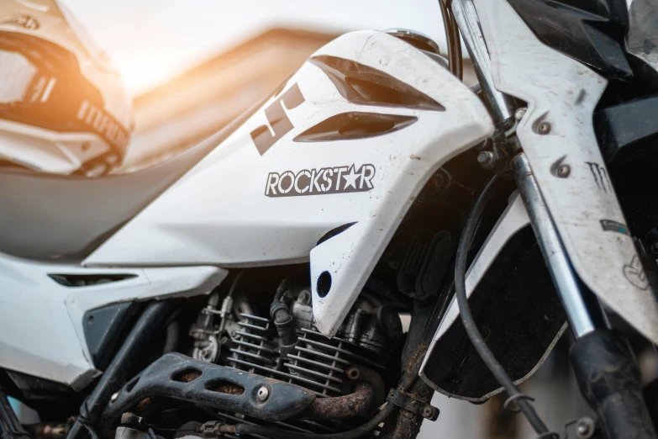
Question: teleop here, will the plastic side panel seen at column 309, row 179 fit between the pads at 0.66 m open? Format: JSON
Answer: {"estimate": true}

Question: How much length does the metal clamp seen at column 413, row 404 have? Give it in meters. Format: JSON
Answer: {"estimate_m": 0.07}

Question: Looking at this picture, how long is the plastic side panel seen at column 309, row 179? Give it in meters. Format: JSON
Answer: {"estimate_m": 0.61}

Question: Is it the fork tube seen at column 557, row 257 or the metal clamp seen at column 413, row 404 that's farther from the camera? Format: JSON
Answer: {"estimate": "metal clamp"}

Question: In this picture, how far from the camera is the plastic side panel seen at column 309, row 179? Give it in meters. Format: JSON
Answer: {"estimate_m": 1.27}

